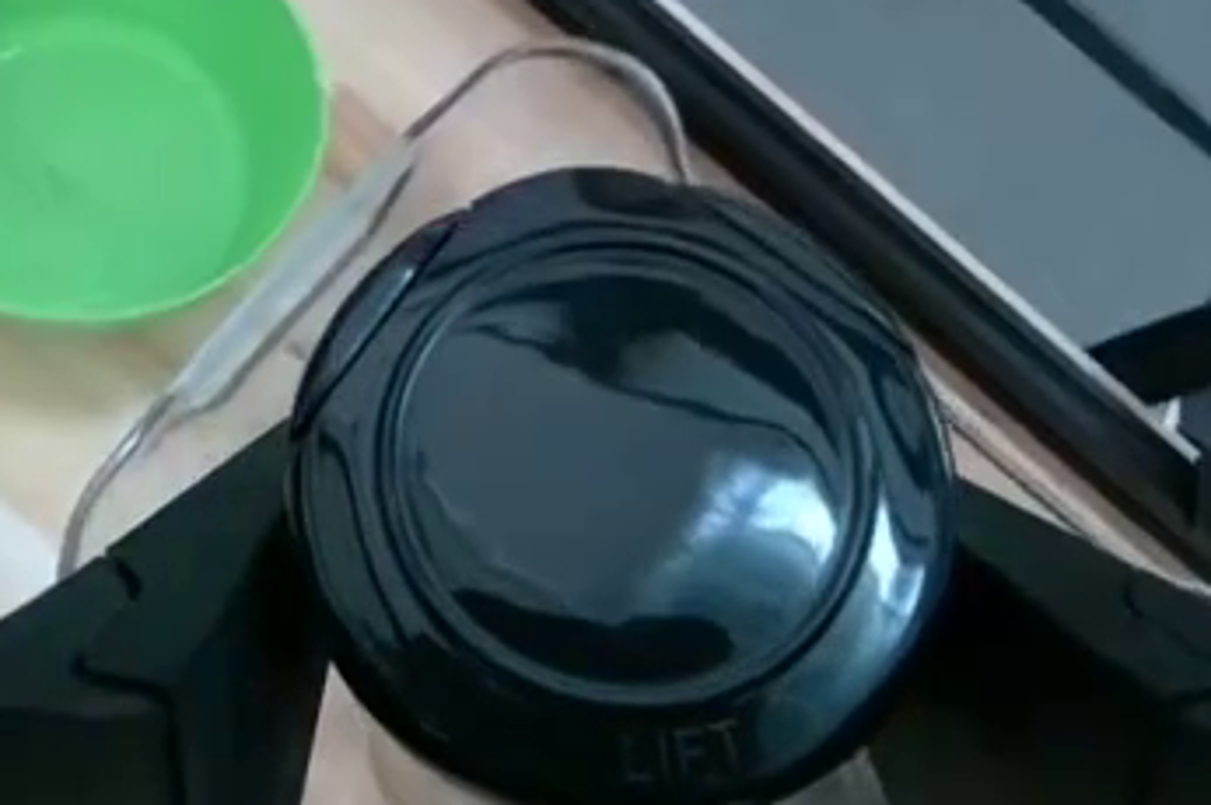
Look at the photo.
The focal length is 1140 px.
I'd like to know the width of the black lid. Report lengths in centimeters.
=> 4.3 centimetres
